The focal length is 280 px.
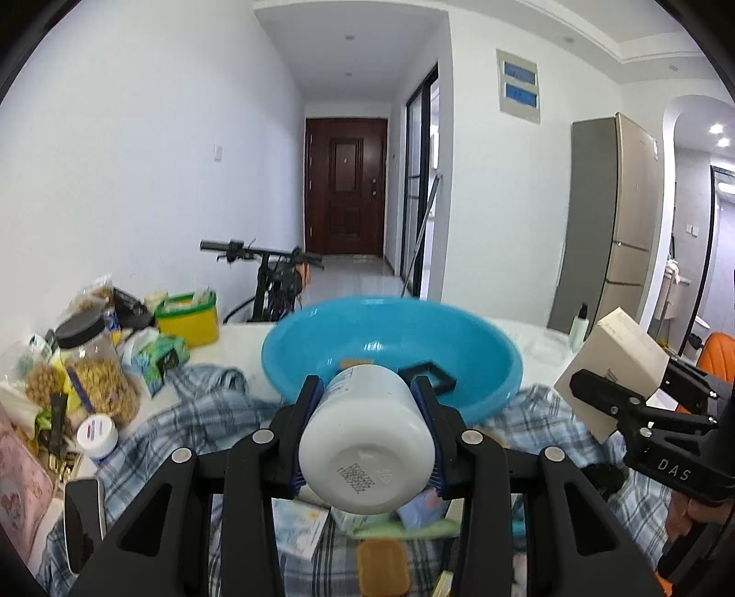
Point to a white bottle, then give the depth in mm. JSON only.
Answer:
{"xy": [367, 436], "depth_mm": 67}

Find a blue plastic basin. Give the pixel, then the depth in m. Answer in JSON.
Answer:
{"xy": [391, 340], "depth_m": 0.512}

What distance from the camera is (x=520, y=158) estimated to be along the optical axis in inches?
56.95

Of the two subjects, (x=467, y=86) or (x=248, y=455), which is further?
(x=467, y=86)

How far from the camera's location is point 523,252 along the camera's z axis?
5.651ft

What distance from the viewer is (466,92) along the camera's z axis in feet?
4.212

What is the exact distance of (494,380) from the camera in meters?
0.345

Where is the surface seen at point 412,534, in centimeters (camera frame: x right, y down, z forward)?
(4.2, 20.9, 20.0)

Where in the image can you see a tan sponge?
[383, 567]

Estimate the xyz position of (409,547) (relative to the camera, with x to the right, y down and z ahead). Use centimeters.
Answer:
(4.0, 22.4, 19.5)

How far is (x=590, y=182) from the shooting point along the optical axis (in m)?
1.291

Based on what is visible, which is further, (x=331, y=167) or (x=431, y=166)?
(x=331, y=167)

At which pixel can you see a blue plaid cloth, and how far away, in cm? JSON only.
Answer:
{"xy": [193, 413], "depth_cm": 29.0}

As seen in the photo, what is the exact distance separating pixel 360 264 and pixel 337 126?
2125 millimetres

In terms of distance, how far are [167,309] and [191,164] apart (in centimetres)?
82.3

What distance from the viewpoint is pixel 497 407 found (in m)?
0.251

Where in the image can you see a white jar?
(97,434)

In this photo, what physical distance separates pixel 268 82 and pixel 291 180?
1332 mm

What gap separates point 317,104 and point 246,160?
8.508 ft

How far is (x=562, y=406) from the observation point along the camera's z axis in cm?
36.3

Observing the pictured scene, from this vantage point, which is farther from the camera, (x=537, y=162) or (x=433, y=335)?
(x=537, y=162)

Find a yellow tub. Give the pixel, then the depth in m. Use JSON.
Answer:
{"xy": [188, 318], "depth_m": 0.490}

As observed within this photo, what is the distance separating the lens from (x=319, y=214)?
398.1 cm
